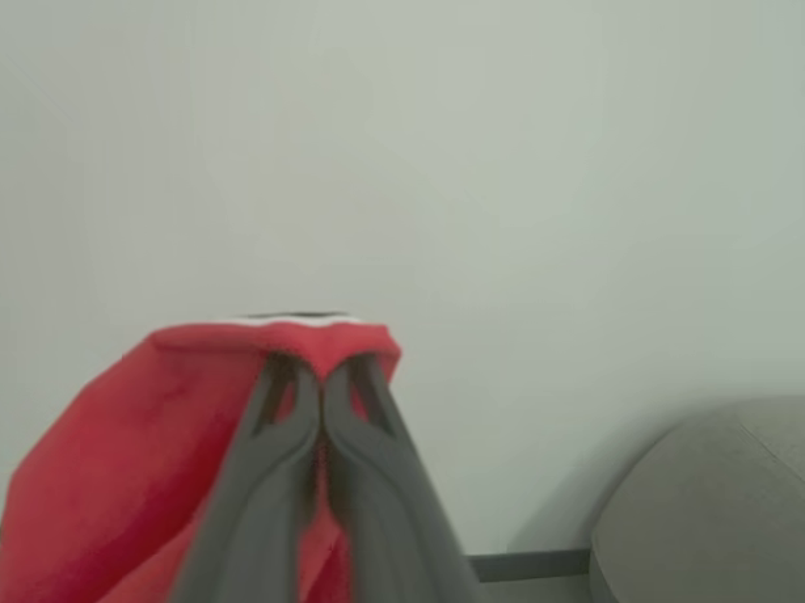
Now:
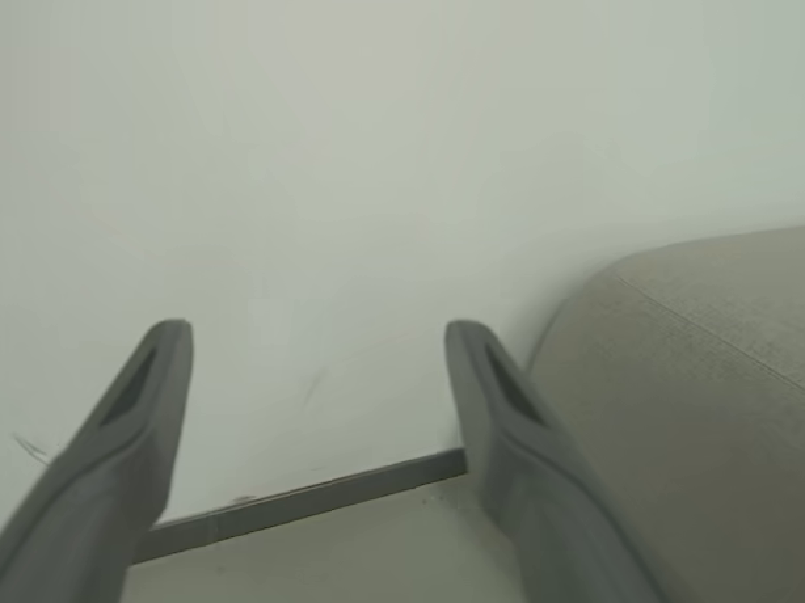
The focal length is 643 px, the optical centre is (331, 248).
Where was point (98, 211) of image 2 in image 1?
[235, 257]
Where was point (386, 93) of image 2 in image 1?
[545, 191]
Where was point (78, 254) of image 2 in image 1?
[203, 295]
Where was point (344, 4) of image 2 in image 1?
[529, 96]
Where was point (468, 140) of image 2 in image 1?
[614, 252]
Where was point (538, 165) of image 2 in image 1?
[675, 289]
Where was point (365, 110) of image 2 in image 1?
[520, 204]
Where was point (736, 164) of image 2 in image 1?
out of view
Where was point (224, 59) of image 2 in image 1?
[398, 130]
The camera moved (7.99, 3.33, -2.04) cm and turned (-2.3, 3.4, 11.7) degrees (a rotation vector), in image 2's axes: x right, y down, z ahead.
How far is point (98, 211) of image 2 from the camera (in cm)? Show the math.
In image 1: (235, 257)
Lens distortion: small
Without the rotation = (235, 257) rotated by (2.3, -3.4, -11.7) degrees = (197, 255)
Disparity in x = 197 - 98 = 99 px
Pixels from centre = 197 - 331 = -134 px
Depth = (focal length * move right - pixels from centre * move ahead) / disparity = (643 * 7.99 - (-134) * (-2.04)) / 99 = (5137.57 - 273.36) / 99 = 4864.21 / 99 = 49.1 cm
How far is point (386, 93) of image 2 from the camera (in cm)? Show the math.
In image 1: (545, 191)
Lens distortion: small
Without the rotation = (545, 191) rotated by (2.3, -3.4, -11.7) degrees = (486, 128)
Disparity in x = 486 - 386 = 100 px
Pixels from centre = 486 - 331 = 155 px
Depth = (focal length * move right - pixels from centre * move ahead) / disparity = (643 * 7.99 - 155 * (-2.04)) / 100 = (5137.57 - (-316.2)) / 100 = 5453.77 / 100 = 54.5 cm
